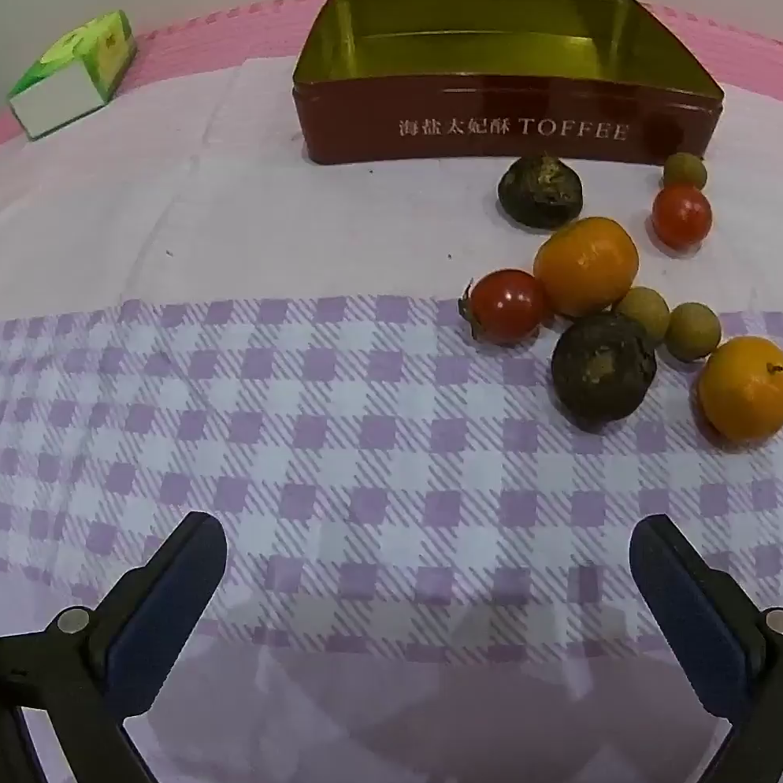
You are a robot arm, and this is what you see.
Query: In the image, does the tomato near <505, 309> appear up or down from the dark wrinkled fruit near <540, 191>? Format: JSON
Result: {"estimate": "down"}
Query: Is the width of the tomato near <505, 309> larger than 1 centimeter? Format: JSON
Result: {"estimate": true}
